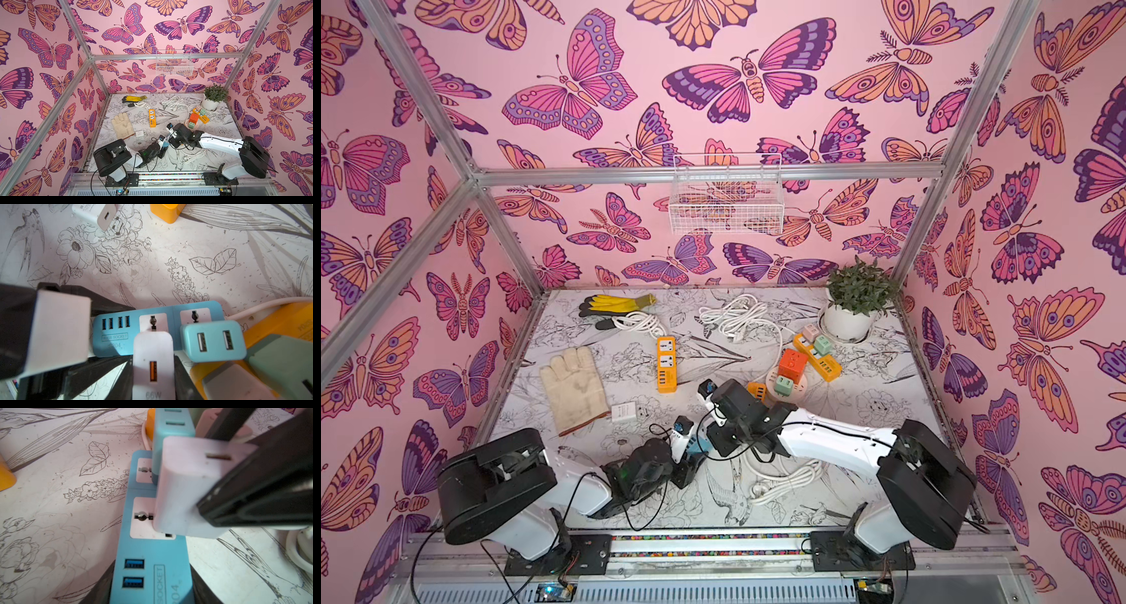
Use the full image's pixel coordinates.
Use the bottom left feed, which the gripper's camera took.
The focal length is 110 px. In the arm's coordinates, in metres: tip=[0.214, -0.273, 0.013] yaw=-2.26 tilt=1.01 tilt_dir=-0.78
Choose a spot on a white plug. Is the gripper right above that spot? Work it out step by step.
White plug: pixel (186, 489)
Spot straight below the gripper: (151, 566)
Offset right in the picture ≈ 0.006 m
Offset up in the picture ≈ 0.026 m
Picture right, in the arm's axes = (cos(yaw), sin(yaw)) = (cos(-2.26), sin(-2.26)) = (-0.636, -0.772)
Picture up, in the arm's axes = (-sin(yaw), cos(yaw)) = (0.772, -0.636)
Move = offset right * picture right + offset up * picture up = 0.006 * (-0.636, -0.772) + 0.026 * (0.772, -0.636) = (0.016, -0.021) m
Target = tip + move = (0.214, -0.273) + (0.016, -0.021) = (0.230, -0.294) m
Distance to move = sqrt(0.016^2 + (-0.021)^2) = 0.026 m
Lined up (within 0.02 m)? 0.026 >= 0.02, so no
